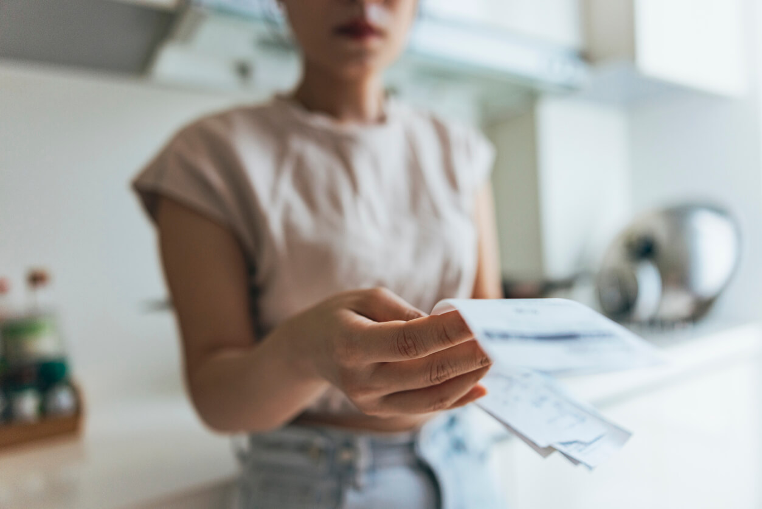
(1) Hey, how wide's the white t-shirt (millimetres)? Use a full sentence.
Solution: The white t-shirt is approximately 400 millimetres in width.
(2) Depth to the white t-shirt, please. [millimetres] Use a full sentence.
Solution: The distance from the camera to the white t-shirt is 693 millimetres.
